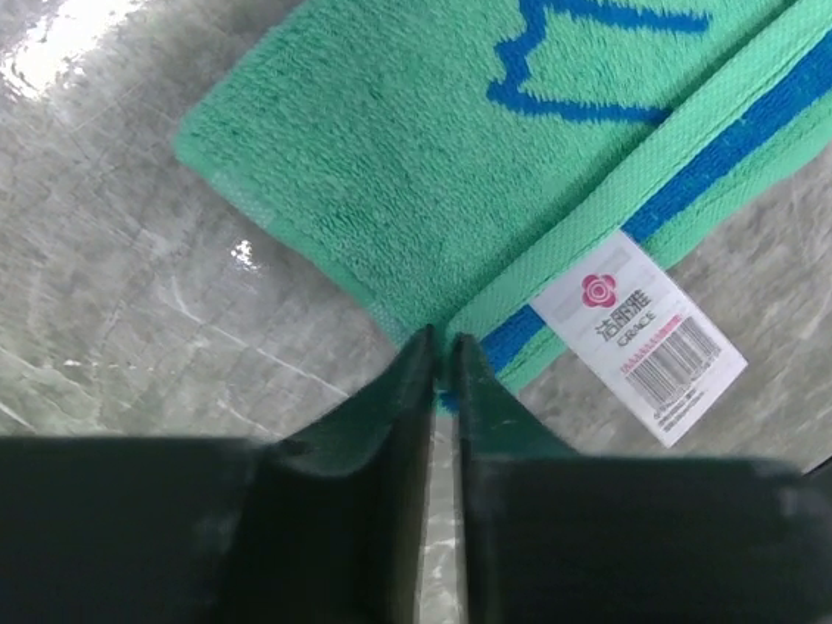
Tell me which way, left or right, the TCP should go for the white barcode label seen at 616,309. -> Right.
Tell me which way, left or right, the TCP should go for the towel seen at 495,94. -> Right.
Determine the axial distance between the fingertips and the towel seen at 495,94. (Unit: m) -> Estimated 0.033 m.
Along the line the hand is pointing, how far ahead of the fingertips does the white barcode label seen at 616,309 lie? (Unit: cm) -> 0.7 cm ahead.
